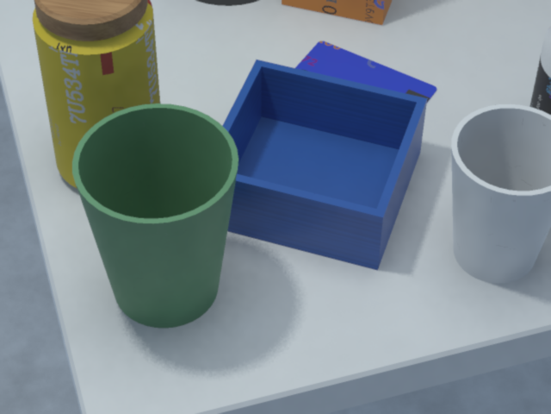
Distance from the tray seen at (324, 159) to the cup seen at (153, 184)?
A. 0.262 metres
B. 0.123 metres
B
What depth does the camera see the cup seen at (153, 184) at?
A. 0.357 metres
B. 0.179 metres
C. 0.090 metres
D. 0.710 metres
D
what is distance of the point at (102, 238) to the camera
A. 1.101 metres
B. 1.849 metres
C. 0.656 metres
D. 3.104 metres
C
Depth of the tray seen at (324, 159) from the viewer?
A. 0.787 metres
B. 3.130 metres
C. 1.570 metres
A
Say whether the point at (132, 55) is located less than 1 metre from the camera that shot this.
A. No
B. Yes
B
